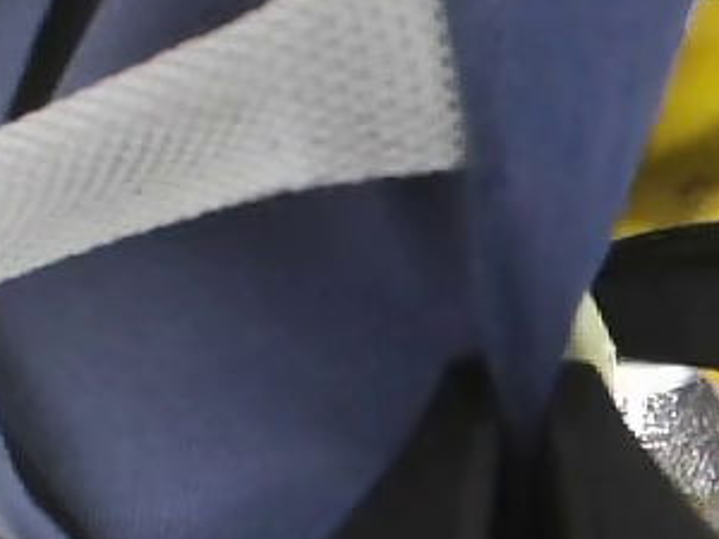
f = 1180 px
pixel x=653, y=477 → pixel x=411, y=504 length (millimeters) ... 20
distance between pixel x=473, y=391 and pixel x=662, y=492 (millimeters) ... 23
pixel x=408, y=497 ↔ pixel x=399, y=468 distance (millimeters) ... 5
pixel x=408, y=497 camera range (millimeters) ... 90
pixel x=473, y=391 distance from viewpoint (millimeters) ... 108
